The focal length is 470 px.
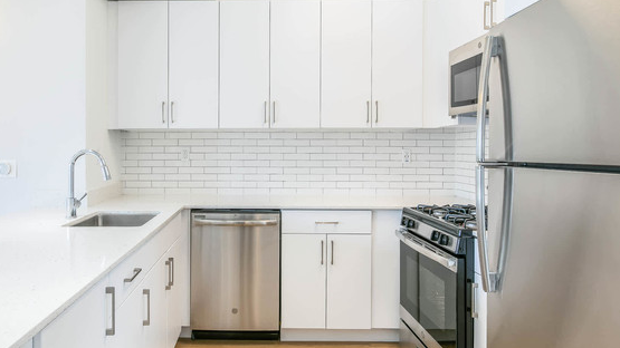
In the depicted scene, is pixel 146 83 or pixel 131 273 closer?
pixel 131 273

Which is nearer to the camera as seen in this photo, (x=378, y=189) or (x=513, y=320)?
(x=513, y=320)

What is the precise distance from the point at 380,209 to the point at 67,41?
2.14 meters

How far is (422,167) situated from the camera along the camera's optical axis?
360 centimetres

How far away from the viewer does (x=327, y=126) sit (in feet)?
10.6

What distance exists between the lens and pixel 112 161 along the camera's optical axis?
3.28 m

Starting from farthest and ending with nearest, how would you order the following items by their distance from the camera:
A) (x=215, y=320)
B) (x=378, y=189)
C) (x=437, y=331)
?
(x=378, y=189) → (x=215, y=320) → (x=437, y=331)

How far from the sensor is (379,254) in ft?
10.0

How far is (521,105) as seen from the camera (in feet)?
4.60

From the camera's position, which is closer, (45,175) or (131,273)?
(131,273)

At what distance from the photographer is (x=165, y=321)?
2.45 m

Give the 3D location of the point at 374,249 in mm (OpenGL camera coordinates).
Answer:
(413, -483, -3048)

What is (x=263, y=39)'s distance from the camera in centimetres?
320

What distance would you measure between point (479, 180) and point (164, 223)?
1.54 metres

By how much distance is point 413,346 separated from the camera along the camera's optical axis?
272 centimetres

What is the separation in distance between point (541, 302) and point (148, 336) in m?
1.56

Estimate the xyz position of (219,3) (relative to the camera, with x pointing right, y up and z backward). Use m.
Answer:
(-0.61, 1.15, -3.19)

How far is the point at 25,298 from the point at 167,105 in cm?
225

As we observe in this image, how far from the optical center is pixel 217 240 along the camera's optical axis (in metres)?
3.00

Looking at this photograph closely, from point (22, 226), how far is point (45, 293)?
1.14m

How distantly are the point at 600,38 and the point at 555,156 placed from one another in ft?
0.97

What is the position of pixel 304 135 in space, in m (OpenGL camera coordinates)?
(-0.04, 0.29, -3.55)

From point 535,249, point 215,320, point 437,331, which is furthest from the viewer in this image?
point 215,320
